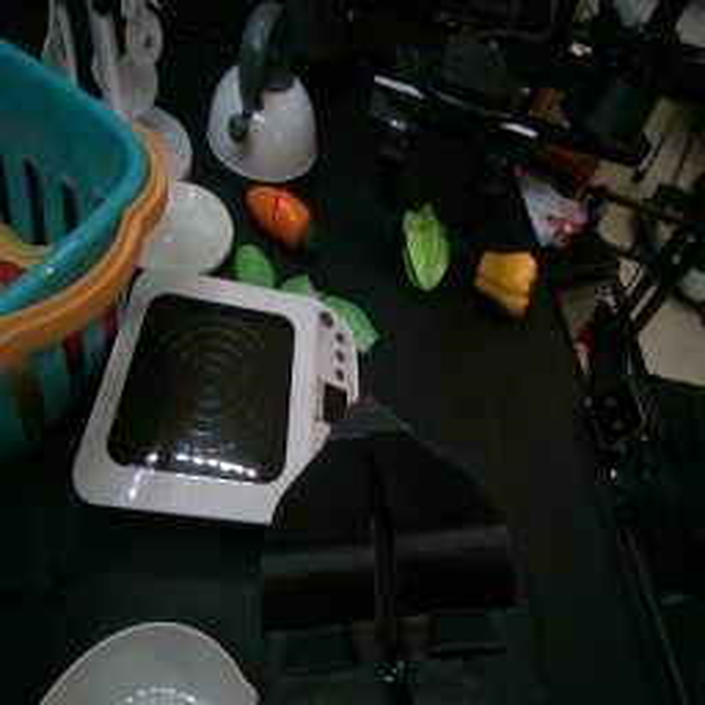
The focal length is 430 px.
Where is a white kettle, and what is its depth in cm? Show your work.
Position in the image: (271, 97)
Edge pixels: (216, 90), (304, 90)
Span in the image = 304 − 216 = 88 px
Actual span ≈ 9.0 cm
Distance from the camera = focal length × actual span / span in the image = 430 × 9.0 / 88 = 44.0 cm
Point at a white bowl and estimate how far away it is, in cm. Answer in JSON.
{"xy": [139, 665], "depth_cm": 21.5}
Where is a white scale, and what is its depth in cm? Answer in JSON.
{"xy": [207, 389], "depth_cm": 29.1}
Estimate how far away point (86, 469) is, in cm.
24.8
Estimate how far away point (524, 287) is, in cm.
40.9
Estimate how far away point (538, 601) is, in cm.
30.6
